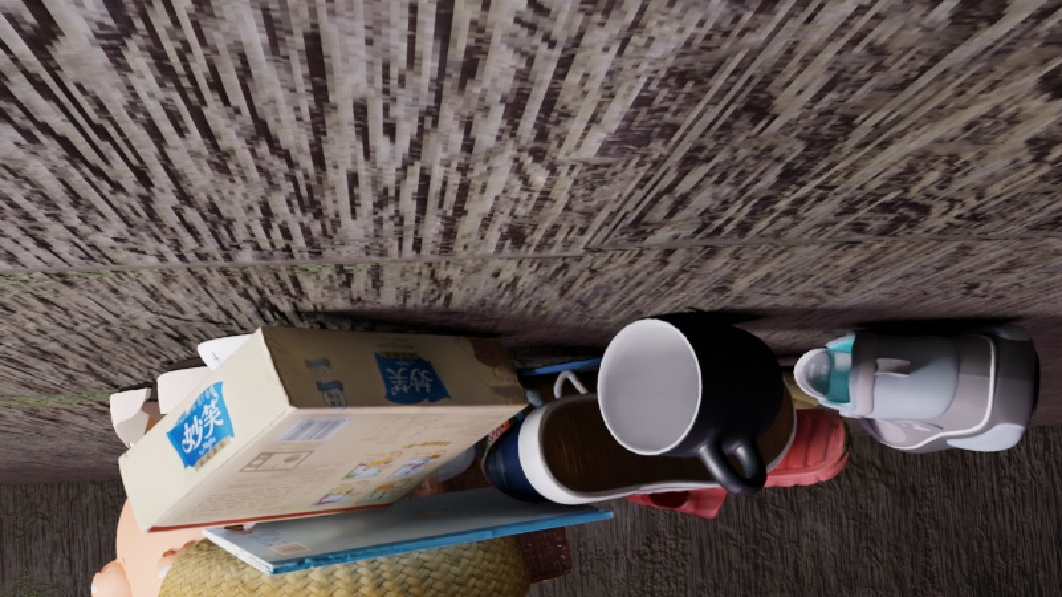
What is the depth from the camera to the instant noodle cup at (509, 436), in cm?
107.1
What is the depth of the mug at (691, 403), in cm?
77.1
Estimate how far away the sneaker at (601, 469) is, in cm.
96.6
